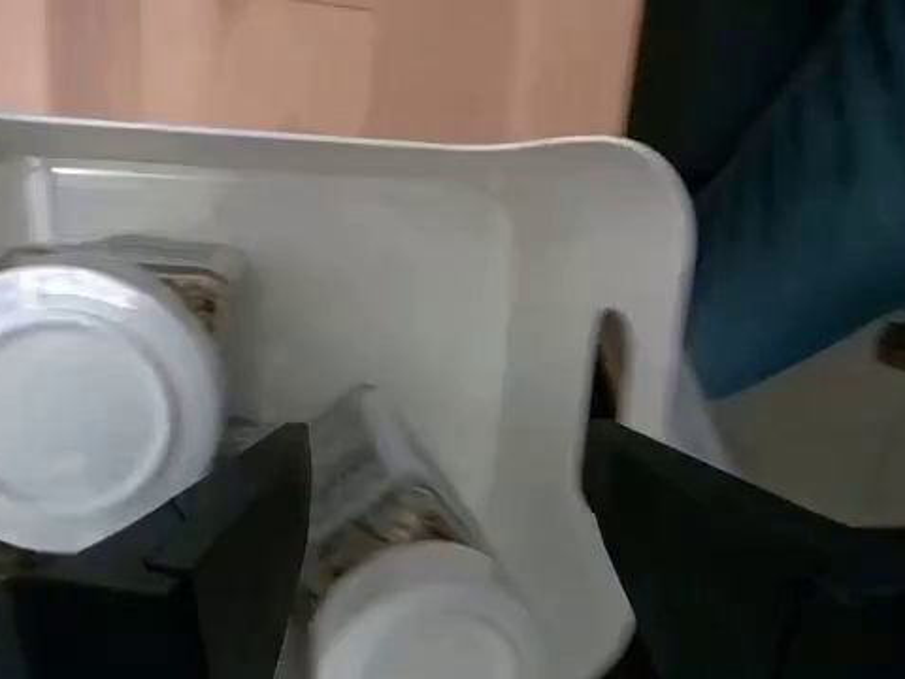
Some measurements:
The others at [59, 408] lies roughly 0.062 metres from the fingertips.
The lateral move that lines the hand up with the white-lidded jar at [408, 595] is 0.006 metres left.
